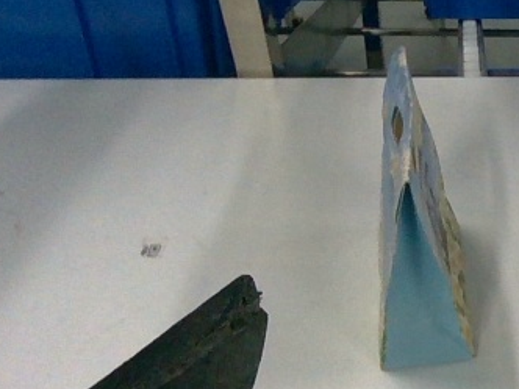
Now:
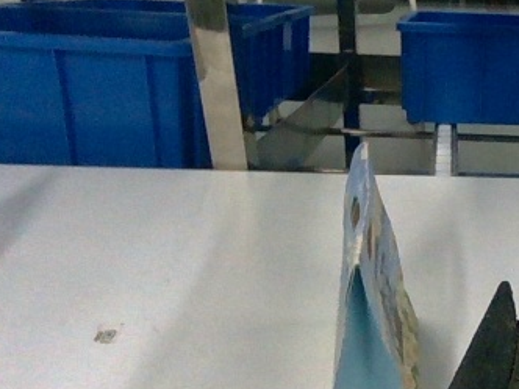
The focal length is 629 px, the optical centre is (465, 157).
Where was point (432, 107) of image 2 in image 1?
[455, 2]
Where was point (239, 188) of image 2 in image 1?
[267, 96]
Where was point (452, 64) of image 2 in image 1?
out of view
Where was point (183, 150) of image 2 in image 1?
[205, 58]
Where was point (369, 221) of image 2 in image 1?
[413, 132]
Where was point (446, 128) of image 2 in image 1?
[471, 25]
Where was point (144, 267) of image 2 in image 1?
[180, 181]
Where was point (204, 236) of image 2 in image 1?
[236, 147]
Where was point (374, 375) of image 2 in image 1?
[426, 288]
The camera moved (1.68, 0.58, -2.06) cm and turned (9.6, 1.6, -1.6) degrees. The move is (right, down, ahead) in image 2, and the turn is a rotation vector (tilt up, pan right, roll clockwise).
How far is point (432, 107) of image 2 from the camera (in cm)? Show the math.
Match in image 1: (455, 2)
Lens distortion: small
With the camera's turn undone = (455, 2) rotated by (-9.6, -1.6, 1.6) degrees = (441, 110)
Parallax in x = 441 - 432 = 9 px, too small to triangulate
Depth by eye ≈ 107.2 cm
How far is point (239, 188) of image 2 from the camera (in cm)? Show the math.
Match in image 1: (267, 96)
Lens distortion: small
With the camera's turn undone = (267, 96) rotated by (-9.6, -1.6, 1.6) degrees = (248, 196)
Parallax in x = 248 - 239 = 9 px, too small to triangulate
Depth by eye ≈ 63.3 cm
